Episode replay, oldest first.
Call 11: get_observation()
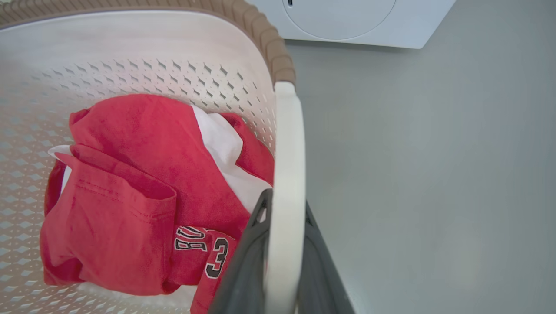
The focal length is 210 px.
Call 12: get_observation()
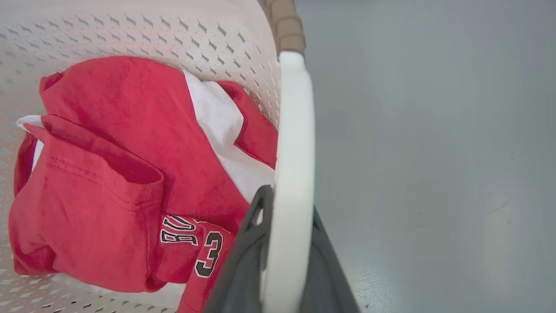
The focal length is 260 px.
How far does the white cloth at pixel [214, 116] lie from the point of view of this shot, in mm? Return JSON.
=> {"value_mm": 163}
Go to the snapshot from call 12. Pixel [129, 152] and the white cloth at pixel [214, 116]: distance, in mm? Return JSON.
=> {"value_mm": 58}
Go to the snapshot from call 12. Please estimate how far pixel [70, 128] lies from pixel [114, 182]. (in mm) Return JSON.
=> {"value_mm": 55}
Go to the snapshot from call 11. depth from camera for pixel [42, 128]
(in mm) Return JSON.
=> {"value_mm": 194}
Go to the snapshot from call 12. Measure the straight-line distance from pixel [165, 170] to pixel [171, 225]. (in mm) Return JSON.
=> {"value_mm": 35}
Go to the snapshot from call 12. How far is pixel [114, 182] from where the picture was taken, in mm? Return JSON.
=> {"value_mm": 146}
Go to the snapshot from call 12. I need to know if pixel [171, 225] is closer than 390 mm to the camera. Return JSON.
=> {"value": true}
